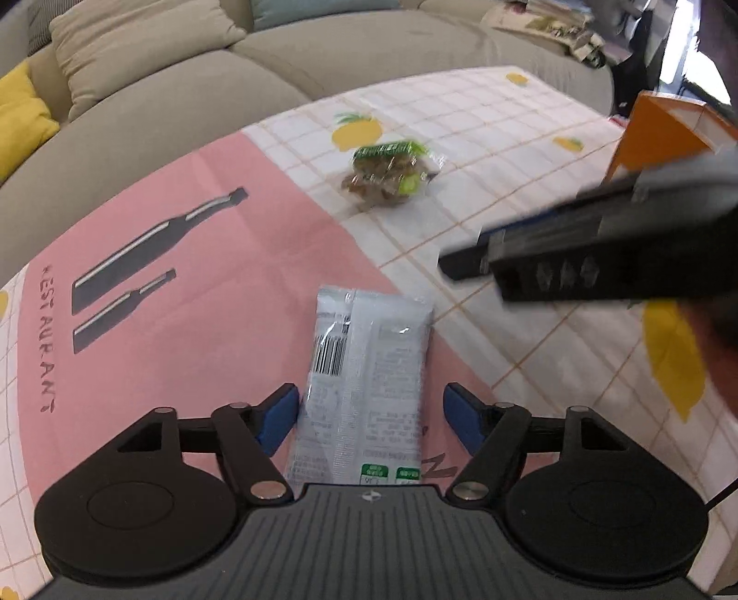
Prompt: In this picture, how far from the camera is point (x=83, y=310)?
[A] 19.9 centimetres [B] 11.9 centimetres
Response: A

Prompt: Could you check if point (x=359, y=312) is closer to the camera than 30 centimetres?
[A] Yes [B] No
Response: A

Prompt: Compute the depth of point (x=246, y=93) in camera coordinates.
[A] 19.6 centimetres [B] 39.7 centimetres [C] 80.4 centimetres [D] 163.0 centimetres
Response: B

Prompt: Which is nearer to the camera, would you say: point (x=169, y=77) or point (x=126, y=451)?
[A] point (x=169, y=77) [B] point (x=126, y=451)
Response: B

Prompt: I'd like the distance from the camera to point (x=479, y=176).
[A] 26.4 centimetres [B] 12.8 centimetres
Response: A

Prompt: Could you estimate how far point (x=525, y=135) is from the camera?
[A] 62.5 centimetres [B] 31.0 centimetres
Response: B

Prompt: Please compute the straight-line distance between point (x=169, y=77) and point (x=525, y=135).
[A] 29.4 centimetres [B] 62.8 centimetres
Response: B

